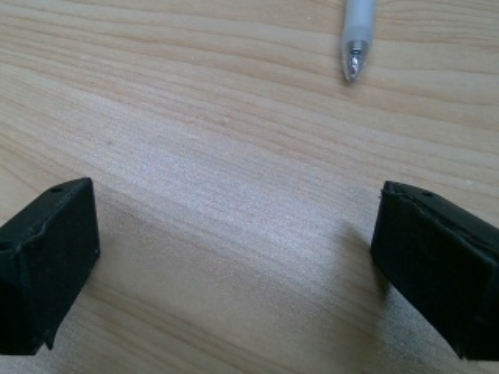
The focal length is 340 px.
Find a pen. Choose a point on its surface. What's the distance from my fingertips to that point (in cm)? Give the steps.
Where the fingertips would meet: at (233, 206), depth ≈ 11.2 cm
Pen: at (353, 55), depth ≈ 12.8 cm
Forward = object depth - fingertip depth = 12.8 - 11.2 = 1.6 cm
Right of the fingertips ≈ 4.7 cm
Down from the fingertips ≈ -5.6 cm
Distance = √(forward² + right² + down²) = √(1.6² + 4.7² + (-5.6)²) = 7.5 cm
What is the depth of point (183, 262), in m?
0.100
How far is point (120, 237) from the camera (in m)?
0.103
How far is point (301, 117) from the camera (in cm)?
12.4
